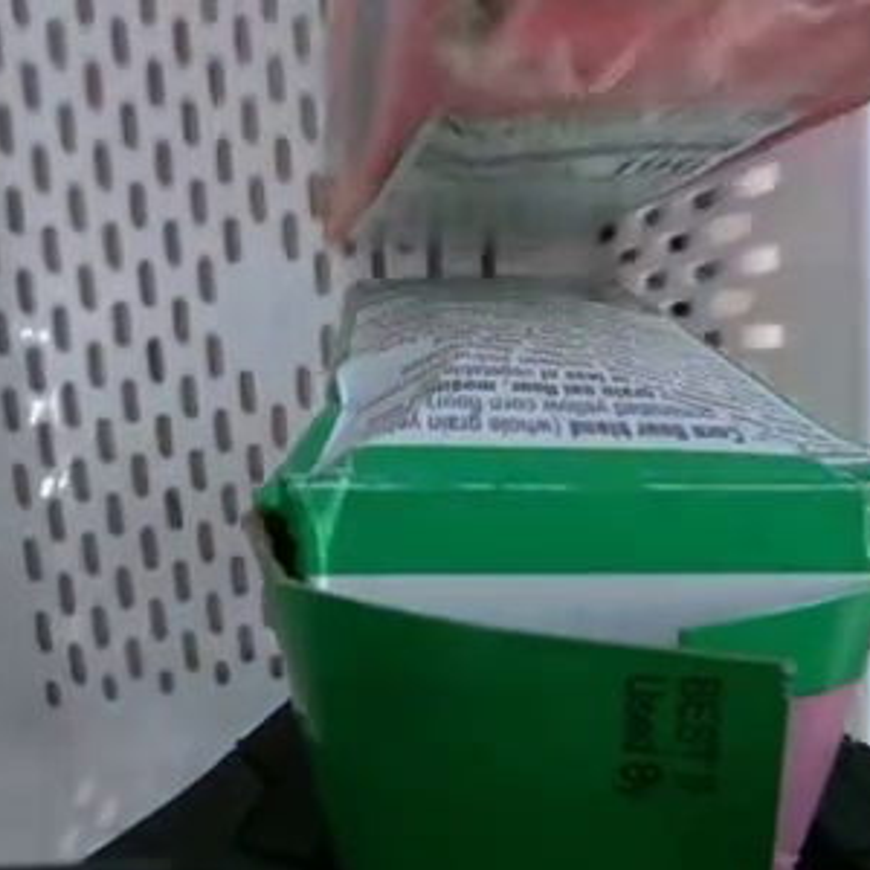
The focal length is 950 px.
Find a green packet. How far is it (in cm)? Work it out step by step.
Pixel: (581, 540)
Opposite edges: (270, 597), (828, 765)
Apparent size = sqrt((828 - 270)**2 + (765 - 597)**2) = 583 px
Physical size ~ 3.7 cm
Distance from the camera = focal length * physical size / apparent size = 950 * 3.7 / 583 = 6.0 cm
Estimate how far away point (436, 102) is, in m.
0.080
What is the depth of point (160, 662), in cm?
18.8
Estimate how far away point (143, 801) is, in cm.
19.0
